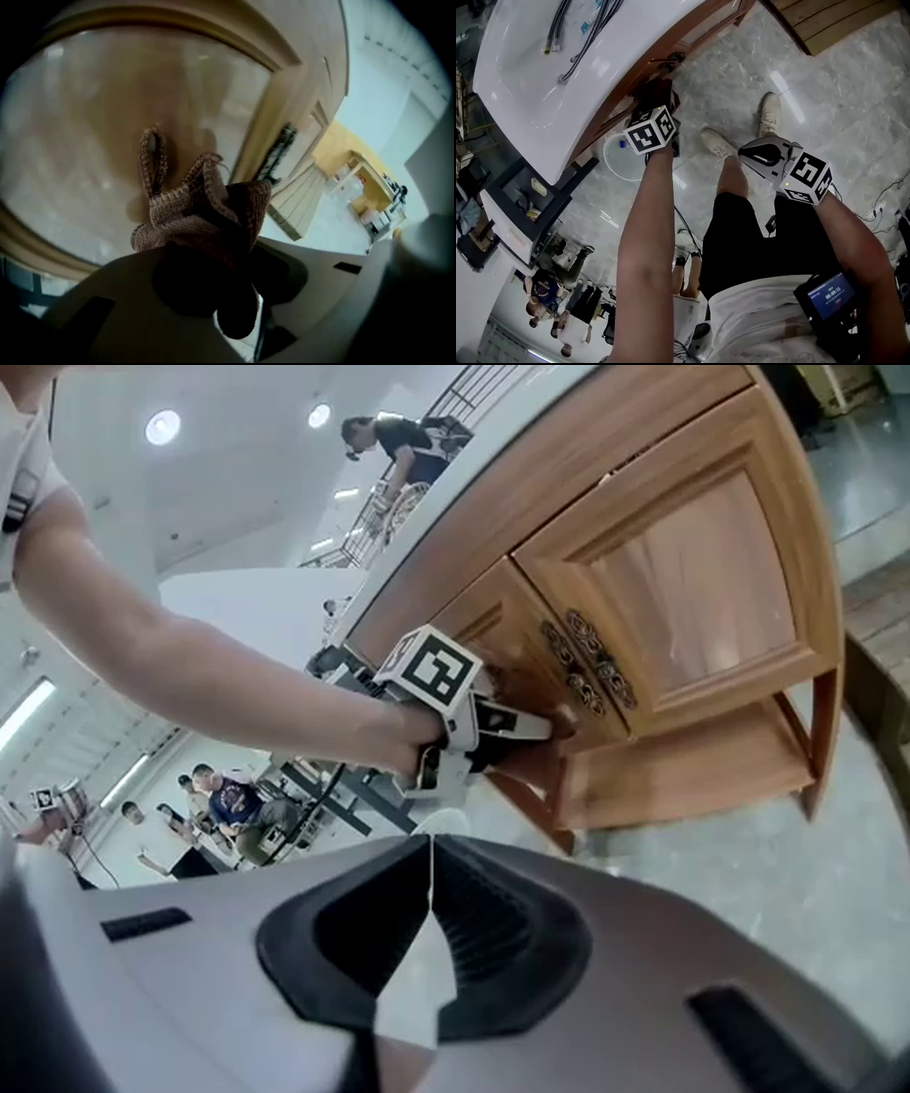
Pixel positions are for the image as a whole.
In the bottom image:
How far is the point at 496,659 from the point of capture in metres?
0.331

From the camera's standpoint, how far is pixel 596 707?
1.041 feet

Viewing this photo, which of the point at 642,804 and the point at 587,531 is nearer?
the point at 587,531

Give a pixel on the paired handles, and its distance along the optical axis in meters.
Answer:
[605,666], 0.277 meters

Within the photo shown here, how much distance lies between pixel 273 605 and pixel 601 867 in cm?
446.8

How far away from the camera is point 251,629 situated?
2884mm

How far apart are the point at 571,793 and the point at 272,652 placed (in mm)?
3701

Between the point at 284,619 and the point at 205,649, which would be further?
the point at 284,619

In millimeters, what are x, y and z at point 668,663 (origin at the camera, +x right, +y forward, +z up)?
(228, 247, 66)

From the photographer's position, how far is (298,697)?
21.5 cm

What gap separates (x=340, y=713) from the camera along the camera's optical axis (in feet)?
0.752

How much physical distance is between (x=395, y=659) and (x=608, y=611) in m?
0.215

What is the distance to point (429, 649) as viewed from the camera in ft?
0.789

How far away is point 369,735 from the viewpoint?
0.242 m

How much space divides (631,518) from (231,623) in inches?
164.78

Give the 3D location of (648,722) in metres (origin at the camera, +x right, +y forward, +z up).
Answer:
(0.239, 0.303, 0.006)

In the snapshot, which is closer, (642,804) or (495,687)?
(495,687)

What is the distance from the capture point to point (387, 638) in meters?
0.367
